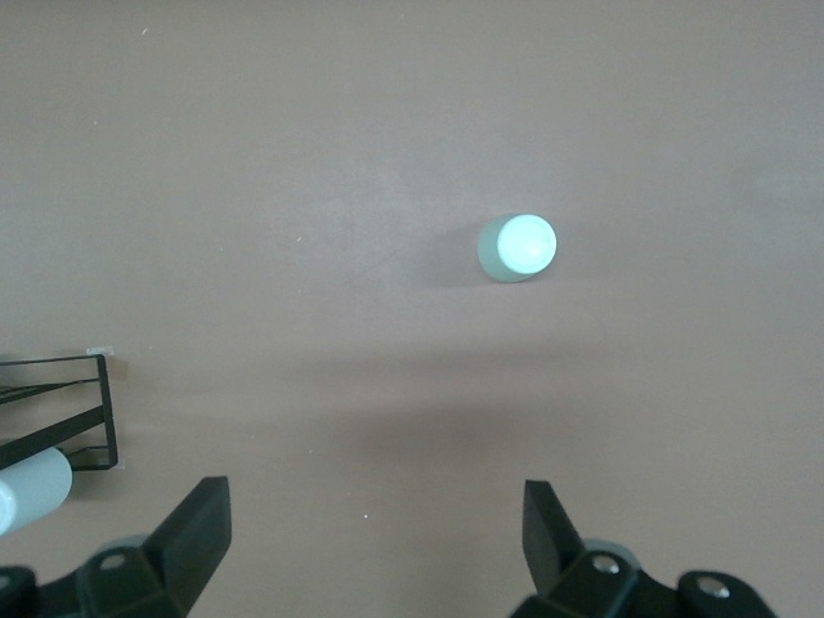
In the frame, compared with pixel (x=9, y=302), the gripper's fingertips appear lower.
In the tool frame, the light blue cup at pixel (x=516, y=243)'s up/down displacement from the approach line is 8.7 cm up.
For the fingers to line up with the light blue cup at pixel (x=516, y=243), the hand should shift 10.9 cm to the right.
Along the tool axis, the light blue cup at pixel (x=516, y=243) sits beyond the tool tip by 31.6 cm.
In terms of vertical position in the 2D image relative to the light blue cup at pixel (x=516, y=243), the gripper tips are further down.
